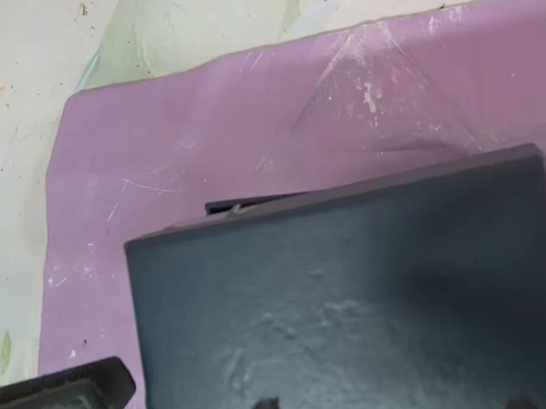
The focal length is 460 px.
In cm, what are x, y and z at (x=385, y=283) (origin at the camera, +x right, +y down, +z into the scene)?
(3.0, 2.0, 12.0)

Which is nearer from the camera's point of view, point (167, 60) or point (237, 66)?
point (237, 66)

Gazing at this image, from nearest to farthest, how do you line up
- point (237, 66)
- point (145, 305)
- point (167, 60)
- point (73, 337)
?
1. point (145, 305)
2. point (237, 66)
3. point (167, 60)
4. point (73, 337)

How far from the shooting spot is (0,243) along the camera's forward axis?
1.589ft

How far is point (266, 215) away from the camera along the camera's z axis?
0.141 metres

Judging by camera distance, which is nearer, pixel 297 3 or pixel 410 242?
pixel 410 242

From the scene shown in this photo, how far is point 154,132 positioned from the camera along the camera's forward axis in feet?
1.150

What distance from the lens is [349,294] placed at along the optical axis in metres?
0.126

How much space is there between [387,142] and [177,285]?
0.119 m

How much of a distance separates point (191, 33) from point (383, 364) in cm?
26.8

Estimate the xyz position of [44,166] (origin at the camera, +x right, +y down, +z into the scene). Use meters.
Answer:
(-0.180, -0.033, 0.443)

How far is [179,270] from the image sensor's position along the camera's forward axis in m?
0.161

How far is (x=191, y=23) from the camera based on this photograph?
0.330 metres

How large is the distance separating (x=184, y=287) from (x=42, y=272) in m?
0.313

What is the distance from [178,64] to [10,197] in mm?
224

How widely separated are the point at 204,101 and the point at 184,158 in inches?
1.49

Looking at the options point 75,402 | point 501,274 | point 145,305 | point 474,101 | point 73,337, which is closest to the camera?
point 501,274

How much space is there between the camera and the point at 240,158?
0.971ft

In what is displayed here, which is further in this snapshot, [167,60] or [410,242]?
[167,60]

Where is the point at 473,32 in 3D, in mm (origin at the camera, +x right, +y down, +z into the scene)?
(94, -75, 197)

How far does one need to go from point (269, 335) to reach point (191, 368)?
0.033m

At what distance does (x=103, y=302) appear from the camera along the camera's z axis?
0.379 meters

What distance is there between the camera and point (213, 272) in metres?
0.152
